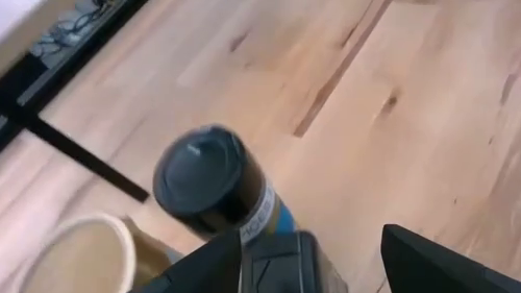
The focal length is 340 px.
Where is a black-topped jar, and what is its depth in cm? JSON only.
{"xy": [216, 193], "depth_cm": 13.3}
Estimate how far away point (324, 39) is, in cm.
31.7
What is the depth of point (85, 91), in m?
0.417
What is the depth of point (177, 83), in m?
0.359
